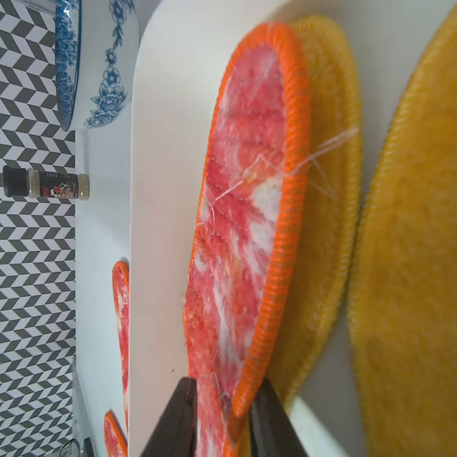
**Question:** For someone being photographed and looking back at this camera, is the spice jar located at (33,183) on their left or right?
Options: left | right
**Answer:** right

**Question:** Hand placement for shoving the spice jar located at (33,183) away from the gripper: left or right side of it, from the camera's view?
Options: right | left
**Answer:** right

